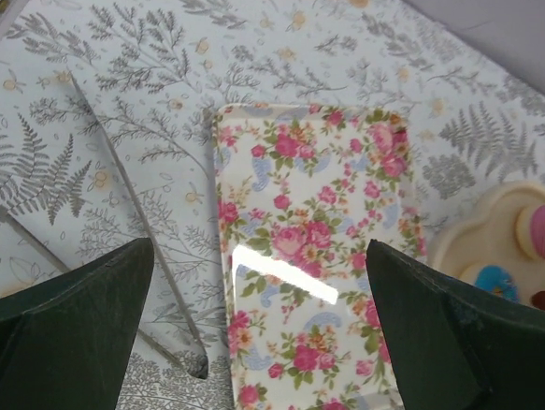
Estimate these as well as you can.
Input: Give me the range from the camera to the floral tray at (309, 191).
A) 0.52 m
B) 0.37 m
Output: B) 0.37 m
Input: Is it the spot at pixel (539, 203) or the spot at pixel (139, 312) that's farther from the camera?
A) the spot at pixel (139, 312)
B) the spot at pixel (539, 203)
Output: B) the spot at pixel (539, 203)
Input: Which object lies further away from the lens, the spot at pixel (11, 70) or the spot at pixel (257, 36)?
A) the spot at pixel (11, 70)
B) the spot at pixel (257, 36)
Output: B) the spot at pixel (257, 36)
